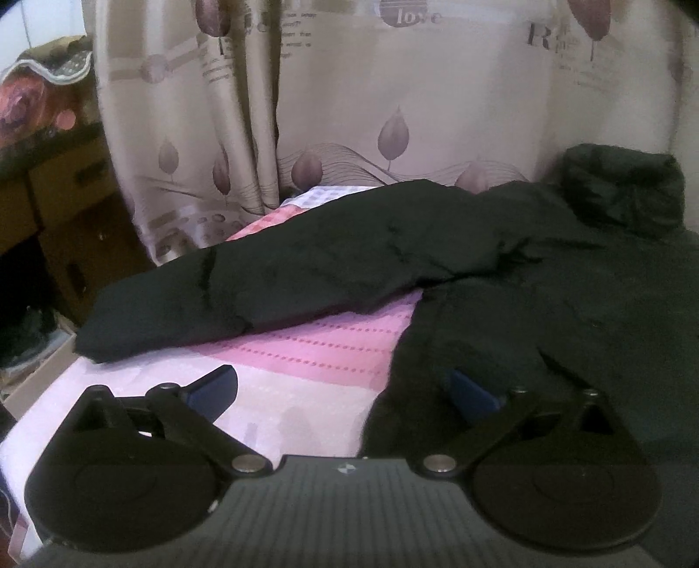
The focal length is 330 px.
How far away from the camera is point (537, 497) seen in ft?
0.15

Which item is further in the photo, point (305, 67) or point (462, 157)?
point (462, 157)

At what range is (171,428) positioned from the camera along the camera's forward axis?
6.9 cm

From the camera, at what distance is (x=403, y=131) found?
0.49 metres

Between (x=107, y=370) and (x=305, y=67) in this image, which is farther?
(x=305, y=67)

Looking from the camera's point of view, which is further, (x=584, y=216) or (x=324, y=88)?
(x=324, y=88)

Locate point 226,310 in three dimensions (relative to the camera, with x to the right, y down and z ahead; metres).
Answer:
(-0.090, 0.015, 0.234)

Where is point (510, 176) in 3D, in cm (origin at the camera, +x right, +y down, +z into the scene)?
(26.9, -18.7, 45.6)

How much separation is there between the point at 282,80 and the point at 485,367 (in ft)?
1.59

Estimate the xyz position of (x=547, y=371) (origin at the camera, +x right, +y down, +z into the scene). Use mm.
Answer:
(124, 49, 167)

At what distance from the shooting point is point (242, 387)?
0.20 m

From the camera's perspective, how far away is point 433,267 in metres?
0.24

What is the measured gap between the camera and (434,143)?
482mm

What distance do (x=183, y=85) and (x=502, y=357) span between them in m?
0.77

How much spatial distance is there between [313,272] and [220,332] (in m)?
0.09

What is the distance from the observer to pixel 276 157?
52.1cm

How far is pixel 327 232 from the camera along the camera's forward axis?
299mm

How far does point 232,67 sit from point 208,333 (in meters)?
0.46

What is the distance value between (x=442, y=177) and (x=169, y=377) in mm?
494

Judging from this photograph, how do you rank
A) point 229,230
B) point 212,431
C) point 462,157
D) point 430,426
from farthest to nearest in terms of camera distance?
point 229,230, point 462,157, point 430,426, point 212,431

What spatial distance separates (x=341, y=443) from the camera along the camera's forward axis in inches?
6.48

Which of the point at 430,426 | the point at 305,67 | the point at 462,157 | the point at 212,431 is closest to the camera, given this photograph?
the point at 212,431

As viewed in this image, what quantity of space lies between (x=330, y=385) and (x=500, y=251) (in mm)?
168
